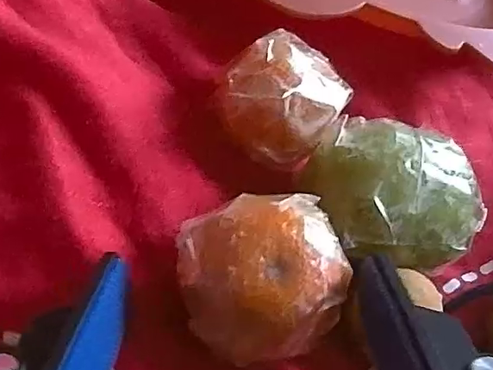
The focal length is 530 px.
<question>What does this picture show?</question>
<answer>Two orange items and a green one, all wrapped in clear plastic, lie on a red cloth in front of a gripper.</answer>
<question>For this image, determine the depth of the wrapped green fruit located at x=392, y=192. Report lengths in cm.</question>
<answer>It's about 13.4 cm away.</answer>
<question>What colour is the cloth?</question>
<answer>Red</answer>
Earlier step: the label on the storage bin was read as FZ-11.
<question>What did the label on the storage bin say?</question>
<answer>FZ-11</answer>
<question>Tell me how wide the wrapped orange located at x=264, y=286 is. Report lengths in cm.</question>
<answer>3.8 cm or so.</answer>
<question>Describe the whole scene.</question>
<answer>Round orange and green items in shiny clear wrapping rest on a red cloth, with a tan object partly hidden behind a gripper finger. The gripper's dark fingers, one with a blue part, reach in from the bottom of the view. A pale pink object with a wavy edge is partly visible at the top right.</answer>
